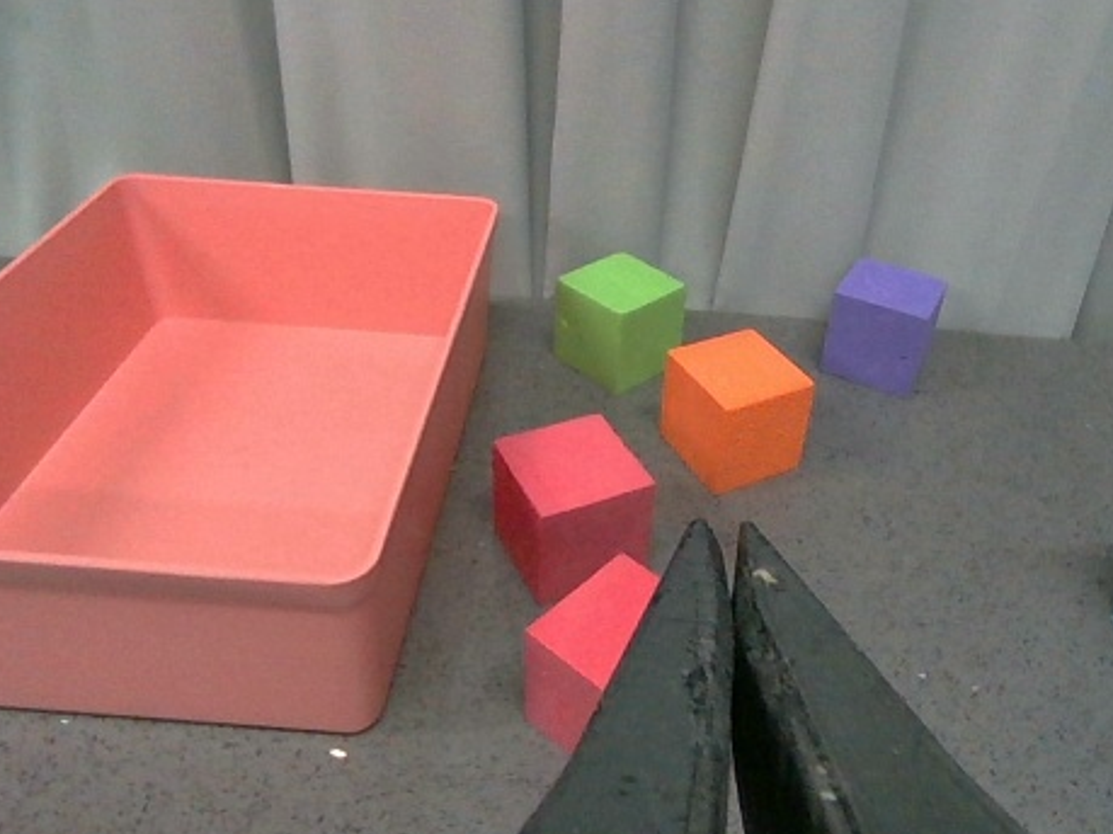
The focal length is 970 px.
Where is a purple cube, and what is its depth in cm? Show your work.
Location: (888, 304)
Opposite edges: (863, 384), (897, 268)
Span in pixels = √((897 − 863)² + (384 − 268)²) = 121 px
True span ≈ 8.0 cm
Distance from the camera = focal length × true span ÷ span in pixels = 970 × 8.0 ÷ 121 = 64.1 cm
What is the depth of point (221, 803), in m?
0.372
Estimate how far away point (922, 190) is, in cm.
65.9
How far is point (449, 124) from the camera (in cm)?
65.2
